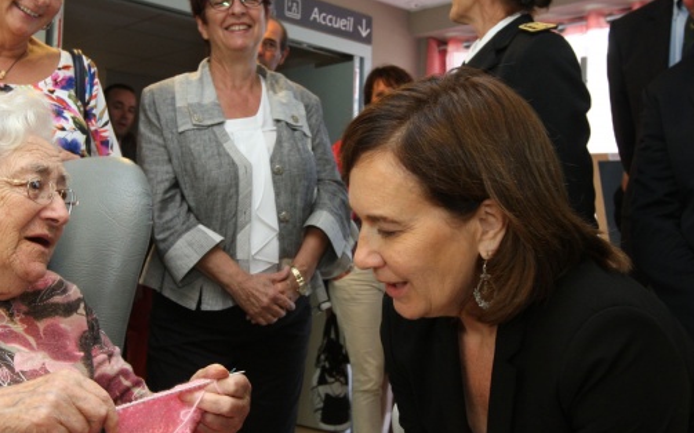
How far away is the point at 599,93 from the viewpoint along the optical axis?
20.4 ft

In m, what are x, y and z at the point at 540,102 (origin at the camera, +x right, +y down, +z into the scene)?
(0.44, -0.26, 1.96)

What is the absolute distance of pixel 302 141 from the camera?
2.26 m

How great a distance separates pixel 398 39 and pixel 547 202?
5.73 meters

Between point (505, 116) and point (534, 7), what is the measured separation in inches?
44.9

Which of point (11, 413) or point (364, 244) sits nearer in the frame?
point (11, 413)

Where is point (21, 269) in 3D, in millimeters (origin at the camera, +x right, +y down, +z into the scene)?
(-509, 83, 1286)

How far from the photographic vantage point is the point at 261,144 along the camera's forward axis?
7.18 feet

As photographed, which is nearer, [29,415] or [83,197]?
[29,415]

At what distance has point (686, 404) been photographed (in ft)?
3.48

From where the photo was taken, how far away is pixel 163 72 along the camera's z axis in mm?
7608

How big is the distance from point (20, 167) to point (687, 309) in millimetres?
1379

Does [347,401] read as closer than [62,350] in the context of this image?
No

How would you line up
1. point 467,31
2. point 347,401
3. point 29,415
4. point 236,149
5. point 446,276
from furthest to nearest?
point 467,31
point 347,401
point 236,149
point 446,276
point 29,415

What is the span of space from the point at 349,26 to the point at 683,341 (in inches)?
205

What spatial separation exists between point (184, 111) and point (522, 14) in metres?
0.88

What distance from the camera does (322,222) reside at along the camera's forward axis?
2205mm

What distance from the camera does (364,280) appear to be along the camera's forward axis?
3.15 m

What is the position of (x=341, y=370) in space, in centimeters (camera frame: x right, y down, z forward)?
(-2, 64, 354)

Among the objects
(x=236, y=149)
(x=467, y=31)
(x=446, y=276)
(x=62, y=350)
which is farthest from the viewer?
(x=467, y=31)

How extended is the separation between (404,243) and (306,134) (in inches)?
46.9

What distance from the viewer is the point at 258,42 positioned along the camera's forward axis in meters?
2.28

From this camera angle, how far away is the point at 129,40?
6577 mm
